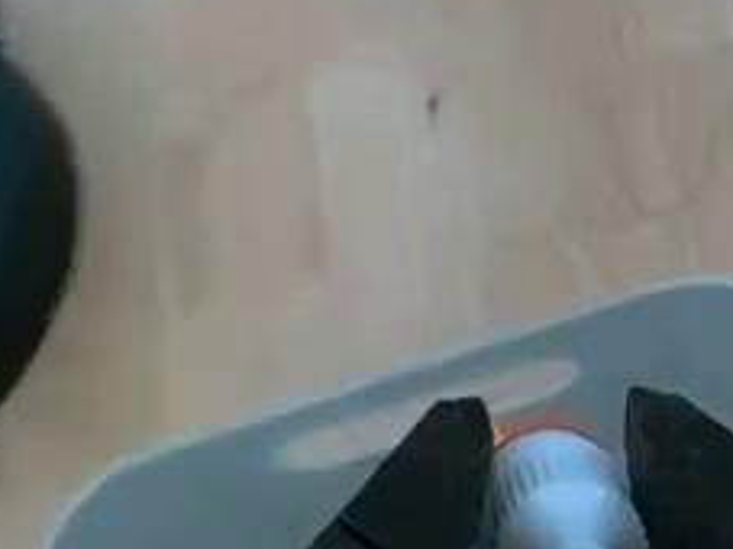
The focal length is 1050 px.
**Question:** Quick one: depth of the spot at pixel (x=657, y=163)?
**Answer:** 25.6 cm

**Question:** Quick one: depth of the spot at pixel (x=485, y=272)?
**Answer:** 25.9 cm

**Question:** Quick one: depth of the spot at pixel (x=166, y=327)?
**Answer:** 28.1 cm

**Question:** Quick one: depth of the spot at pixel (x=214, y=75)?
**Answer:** 30.5 cm

